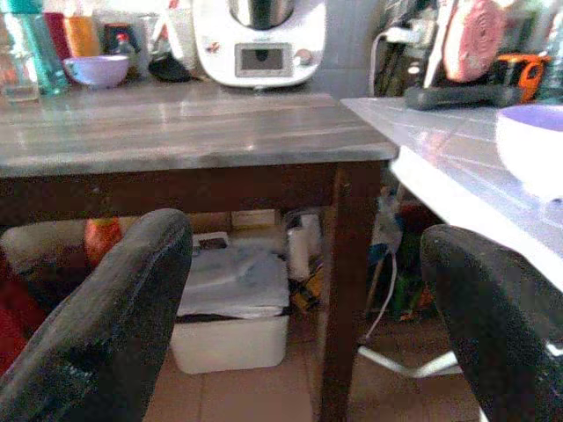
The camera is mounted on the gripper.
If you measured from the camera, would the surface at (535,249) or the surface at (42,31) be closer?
the surface at (535,249)
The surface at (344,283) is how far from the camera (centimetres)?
55.1 cm
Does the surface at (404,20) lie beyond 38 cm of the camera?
yes
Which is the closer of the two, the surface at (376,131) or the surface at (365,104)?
the surface at (376,131)
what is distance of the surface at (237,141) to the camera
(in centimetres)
44.4 cm
